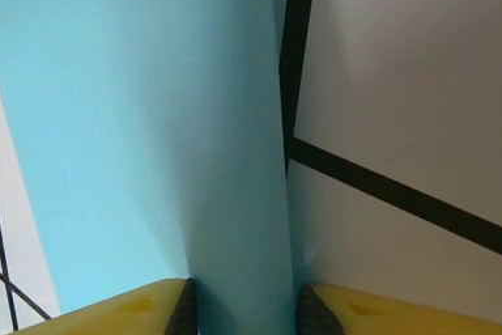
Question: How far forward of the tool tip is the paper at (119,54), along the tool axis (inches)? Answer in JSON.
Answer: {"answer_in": 0.9}

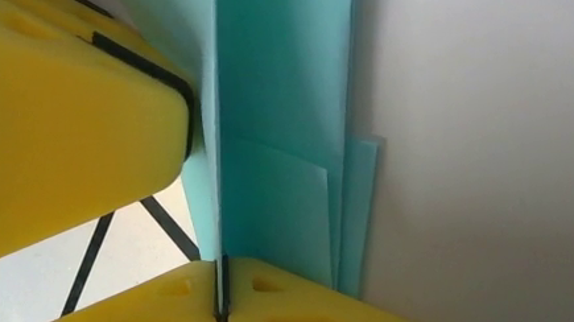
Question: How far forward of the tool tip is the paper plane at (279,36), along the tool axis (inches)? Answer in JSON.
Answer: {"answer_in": 0.5}

